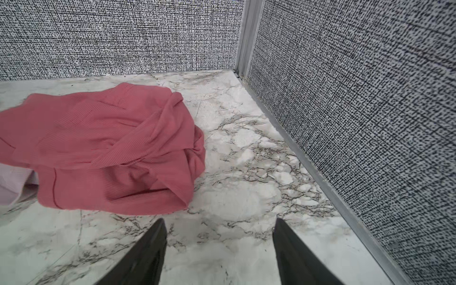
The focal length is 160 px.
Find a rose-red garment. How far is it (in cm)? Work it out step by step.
Pixel: (111, 146)
Opposite edges: (102, 91), (102, 210)
Apparent span = 210 − 91 = 119 px
Actual span ≈ 13.7 cm
Depth = focal length × actual span / apparent span = 160 × 13.7 / 119 = 18.4 cm
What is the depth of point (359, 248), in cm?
20.5
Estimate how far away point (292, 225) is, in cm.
21.3
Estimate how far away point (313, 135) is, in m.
0.337
